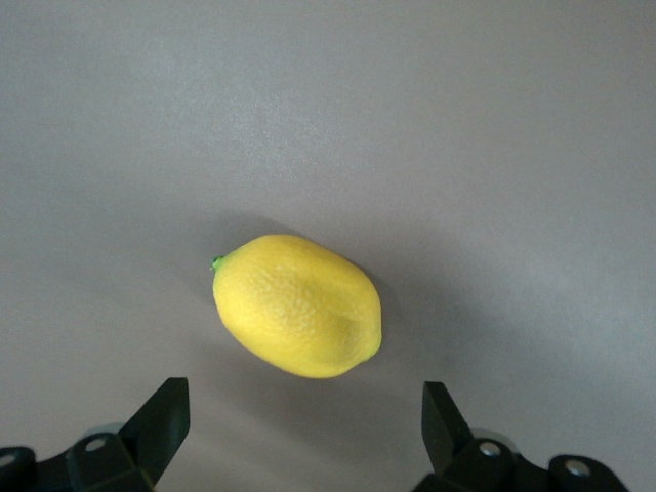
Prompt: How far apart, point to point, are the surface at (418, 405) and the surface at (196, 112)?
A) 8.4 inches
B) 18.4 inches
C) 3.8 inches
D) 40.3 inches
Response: A

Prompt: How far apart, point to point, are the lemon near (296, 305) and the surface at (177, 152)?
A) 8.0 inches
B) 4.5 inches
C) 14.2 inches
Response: B

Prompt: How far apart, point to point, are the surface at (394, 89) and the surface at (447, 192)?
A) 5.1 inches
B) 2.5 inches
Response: B

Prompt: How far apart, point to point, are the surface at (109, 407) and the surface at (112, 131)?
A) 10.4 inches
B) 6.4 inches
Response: B

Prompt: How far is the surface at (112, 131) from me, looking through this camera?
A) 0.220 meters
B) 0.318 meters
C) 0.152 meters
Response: A

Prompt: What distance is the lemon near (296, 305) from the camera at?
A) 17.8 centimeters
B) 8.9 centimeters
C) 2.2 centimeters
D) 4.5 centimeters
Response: A

